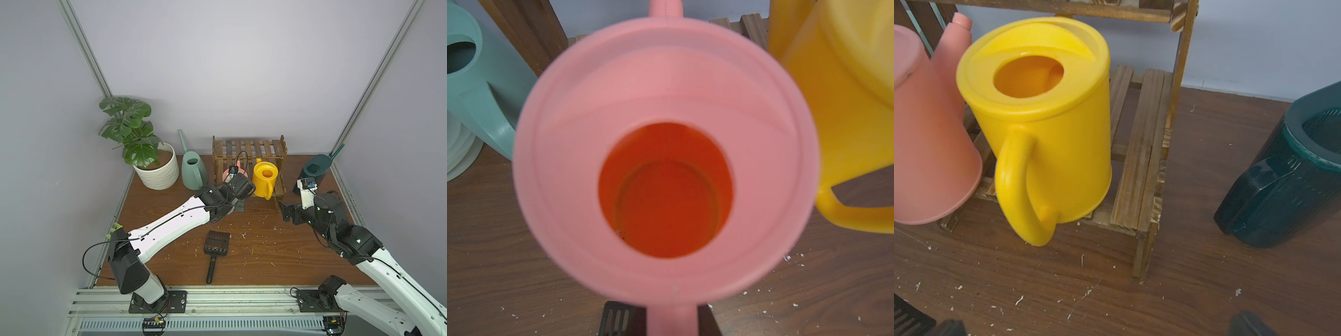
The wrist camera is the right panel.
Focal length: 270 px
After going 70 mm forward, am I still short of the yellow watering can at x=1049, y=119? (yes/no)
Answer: yes
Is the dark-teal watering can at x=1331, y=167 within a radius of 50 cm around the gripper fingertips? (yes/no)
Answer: yes
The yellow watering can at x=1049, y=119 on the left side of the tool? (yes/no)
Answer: yes
